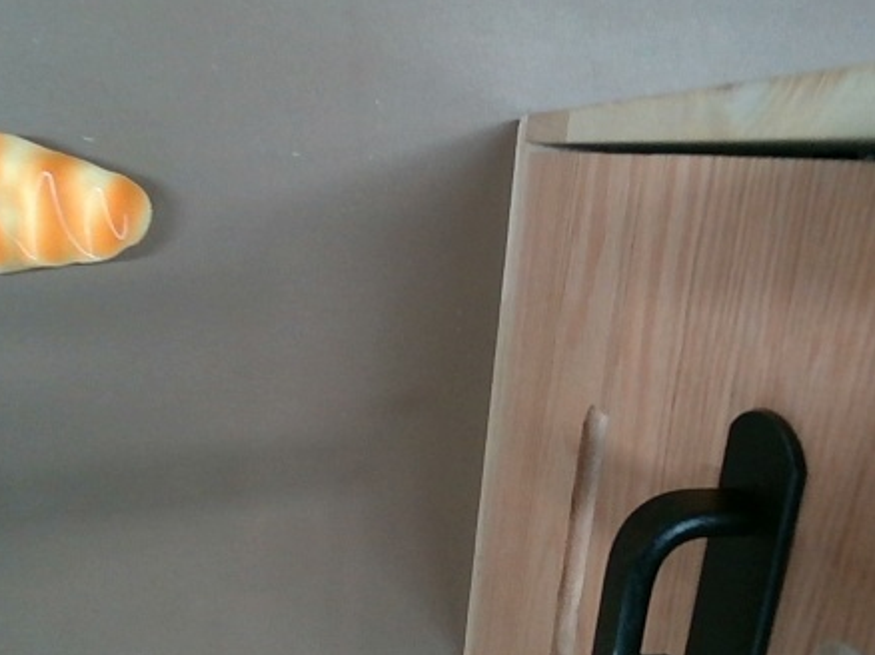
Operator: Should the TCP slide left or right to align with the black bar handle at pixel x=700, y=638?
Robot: right
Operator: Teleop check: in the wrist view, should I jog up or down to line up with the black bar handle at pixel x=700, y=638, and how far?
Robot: 2.0 cm down
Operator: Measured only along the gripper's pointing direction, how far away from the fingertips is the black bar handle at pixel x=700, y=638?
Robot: 3.6 cm
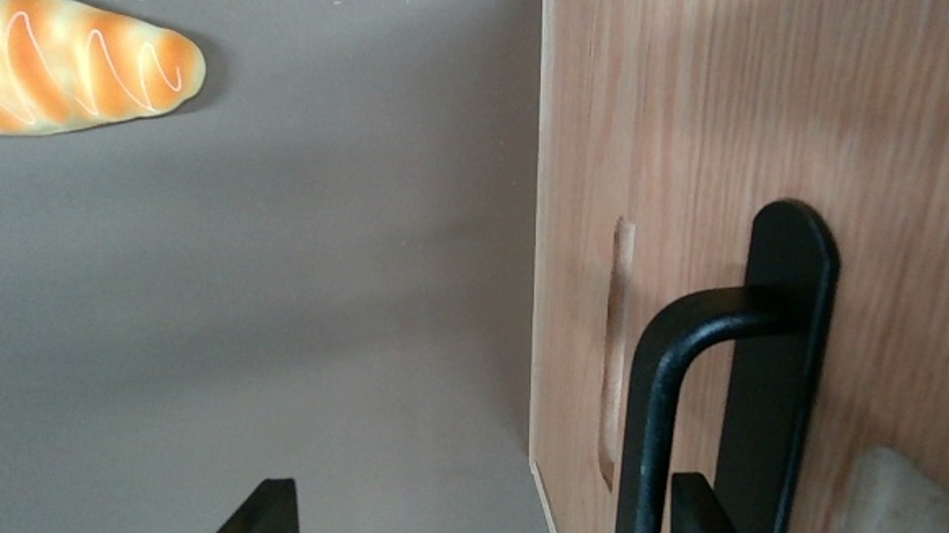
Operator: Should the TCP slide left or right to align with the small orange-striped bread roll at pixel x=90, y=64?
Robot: left
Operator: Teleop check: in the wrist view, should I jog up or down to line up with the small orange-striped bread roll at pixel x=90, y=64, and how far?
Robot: 11.7 cm up
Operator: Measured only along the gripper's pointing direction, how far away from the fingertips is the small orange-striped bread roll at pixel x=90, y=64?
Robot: 15.3 cm
